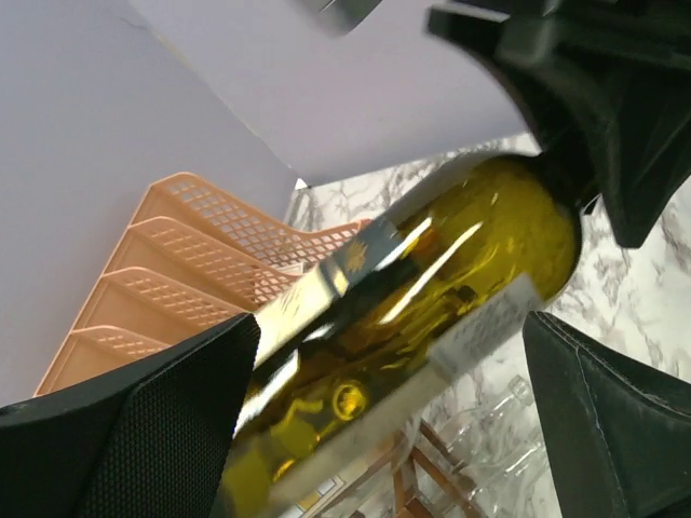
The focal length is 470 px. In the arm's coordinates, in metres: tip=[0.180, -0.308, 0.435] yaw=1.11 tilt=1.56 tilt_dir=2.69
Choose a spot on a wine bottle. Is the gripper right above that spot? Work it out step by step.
Wine bottle: at (416, 299)
Going straight down, the gripper lands at: (440, 369)
Gap right in the picture ≈ 0.001 m
Gap up in the picture ≈ 0.018 m
Picture right, in the arm's axes = (cos(yaw), sin(yaw)) = (cos(1.11), sin(1.11)) = (0.445, 0.896)
Picture up, in the arm's axes = (-sin(yaw), cos(yaw)) = (-0.896, 0.445)
Move = gap right × picture right + gap up × picture up = 0.001 × (0.445, 0.896) + 0.018 × (-0.896, 0.445) = (-0.016, 0.009) m
New position = tip + move = (0.180, -0.308) + (-0.016, 0.009) = (0.164, -0.299) m
Distance to move = √((-0.016)² + 0.009²) = 0.018 m
Lined up (within 0.02 m)? 0.018 < 0.02, so yes
